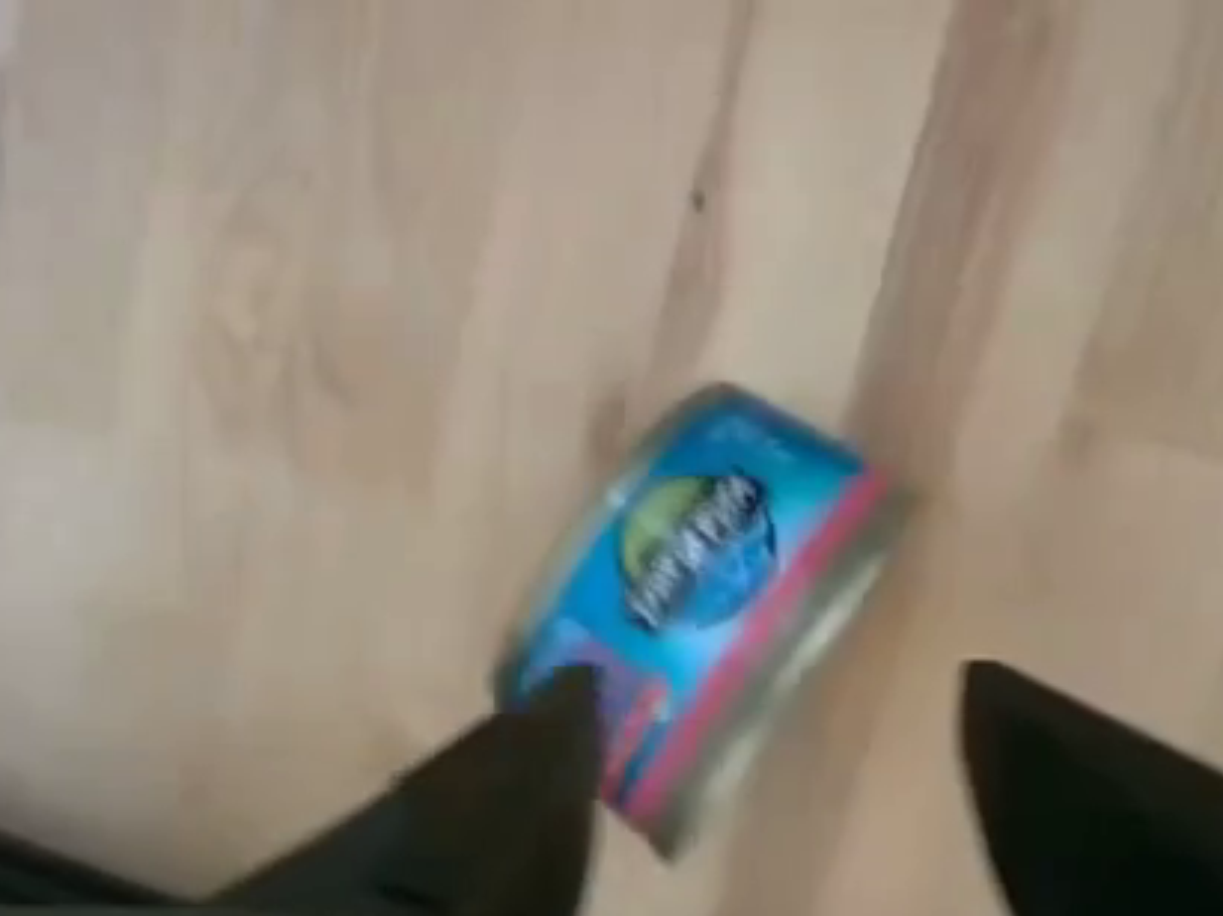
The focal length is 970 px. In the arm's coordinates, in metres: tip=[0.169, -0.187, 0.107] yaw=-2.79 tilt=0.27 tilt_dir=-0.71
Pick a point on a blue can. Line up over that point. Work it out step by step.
Blue can: pixel (697, 605)
Where the gripper would land: (783, 629)
Error right in the picture ~ -0.014 m
Error up in the picture ~ 0.004 m
Picture right, in the arm's axes = (cos(yaw), sin(yaw)) = (cos(-2.79), sin(-2.79)) = (-0.939, -0.344)
Picture up, in the arm's axes = (-sin(yaw), cos(yaw)) = (0.344, -0.939)
Move = error right * picture right + error up * picture up = -0.014 * (-0.939, -0.344) + 0.004 * (0.344, -0.939) = (0.015, 0.001) m
Target = tip + move = (0.169, -0.187) + (0.015, 0.001) = (0.184, -0.186) m
Length of the move = sqrt(0.015**2 + 0.001**2) = 0.015 m
Lined up to begin with (within 0.02 m)? 0.015 < 0.02, so yes
